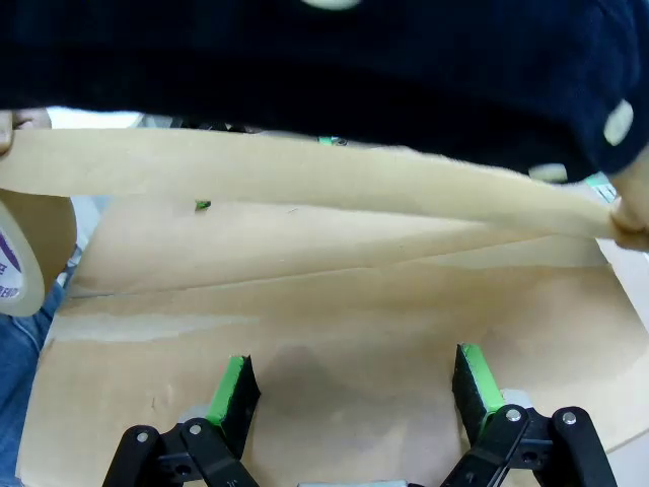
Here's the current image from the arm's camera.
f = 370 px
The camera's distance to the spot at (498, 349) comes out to 14 cm.
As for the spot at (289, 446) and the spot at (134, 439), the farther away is the spot at (289, 446).
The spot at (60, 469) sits 11 cm from the camera.
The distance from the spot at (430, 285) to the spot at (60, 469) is 20 cm.
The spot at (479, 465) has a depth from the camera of 7 cm.
